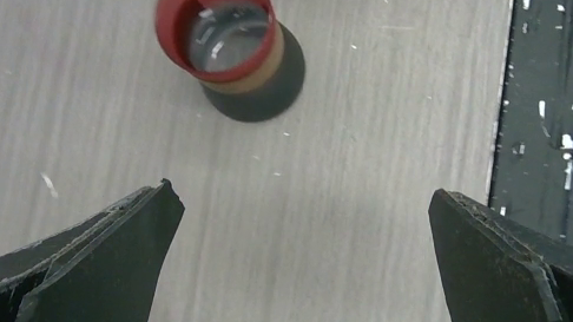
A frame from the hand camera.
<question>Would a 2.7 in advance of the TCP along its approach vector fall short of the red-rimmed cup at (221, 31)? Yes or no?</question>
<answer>Yes.</answer>
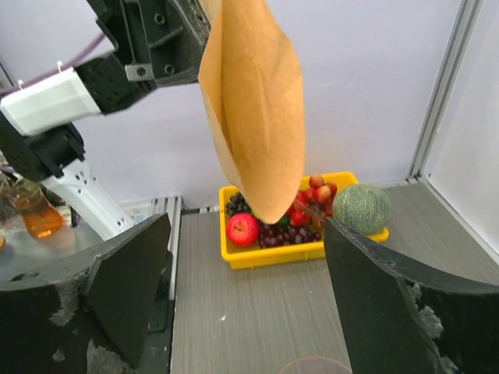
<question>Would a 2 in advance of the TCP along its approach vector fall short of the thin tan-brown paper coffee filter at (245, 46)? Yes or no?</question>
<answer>No.</answer>
